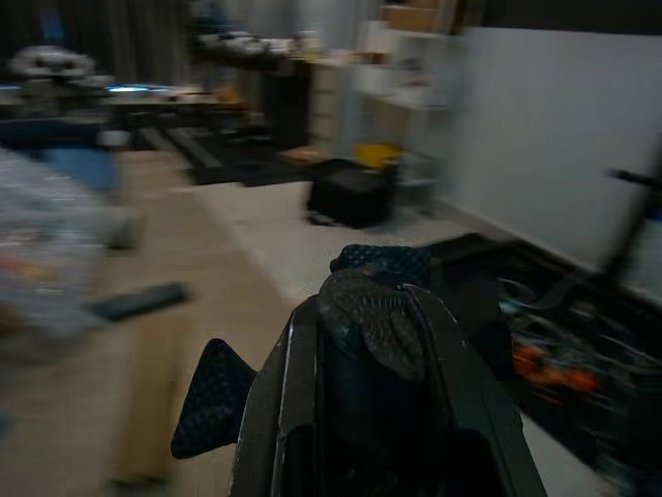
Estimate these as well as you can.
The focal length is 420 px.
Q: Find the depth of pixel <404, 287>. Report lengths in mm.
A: ~96mm
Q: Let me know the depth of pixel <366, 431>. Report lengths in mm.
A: ~78mm
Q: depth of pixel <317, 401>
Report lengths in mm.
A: ~70mm
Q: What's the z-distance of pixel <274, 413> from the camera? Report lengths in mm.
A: ~70mm
